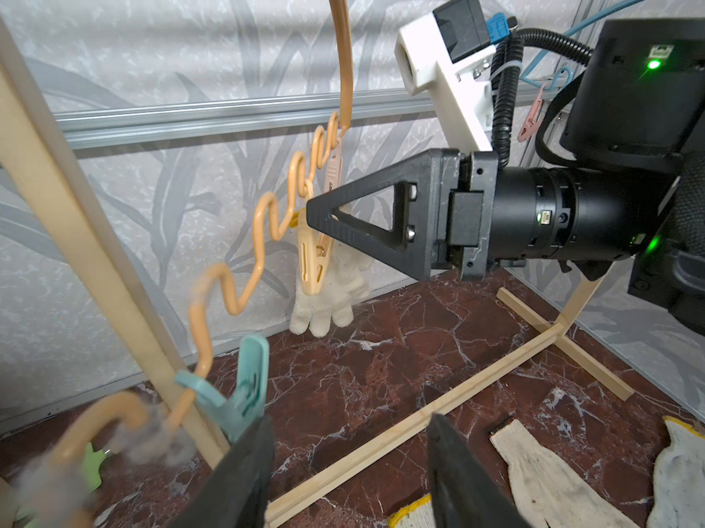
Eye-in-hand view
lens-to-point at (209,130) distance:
0.358 m
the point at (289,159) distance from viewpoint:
0.462 m
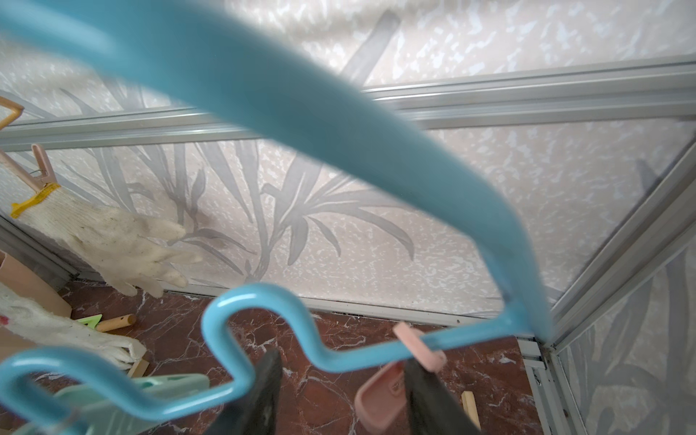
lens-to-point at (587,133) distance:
0.234 m
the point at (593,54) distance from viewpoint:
0.195 m
